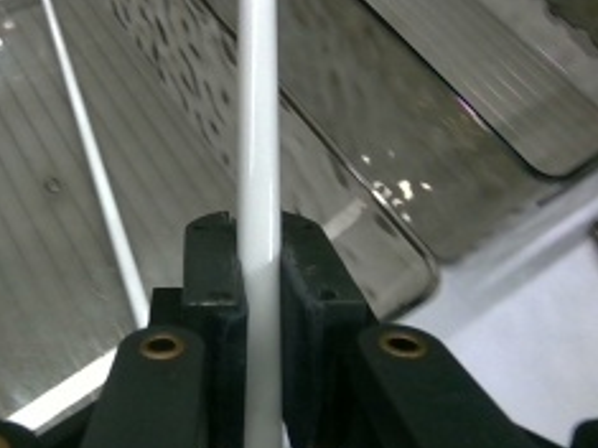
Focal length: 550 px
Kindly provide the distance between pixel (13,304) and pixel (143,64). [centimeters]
14.0cm or so.
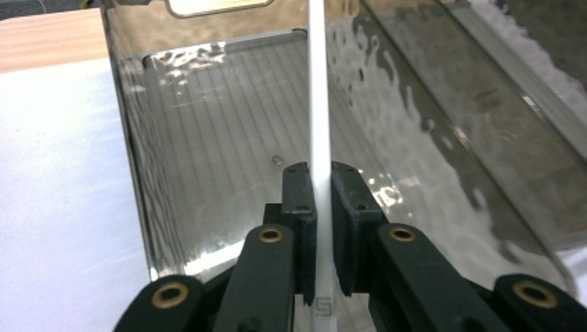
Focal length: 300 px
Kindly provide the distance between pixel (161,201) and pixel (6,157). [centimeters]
12.6cm or so.
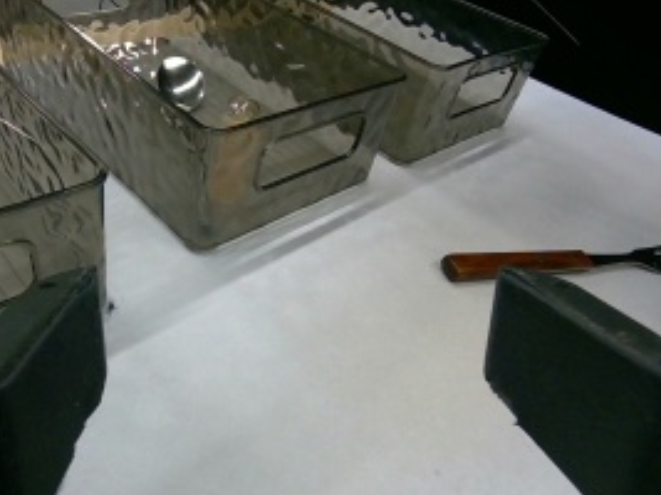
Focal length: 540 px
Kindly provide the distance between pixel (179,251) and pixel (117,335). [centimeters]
6.5cm or so.
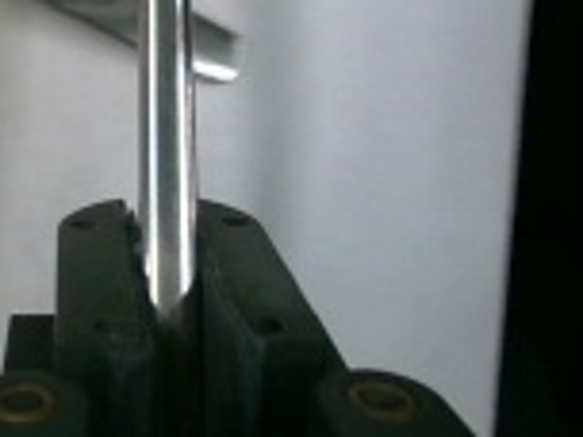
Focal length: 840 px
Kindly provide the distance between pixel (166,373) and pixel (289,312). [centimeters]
1.6cm or so.
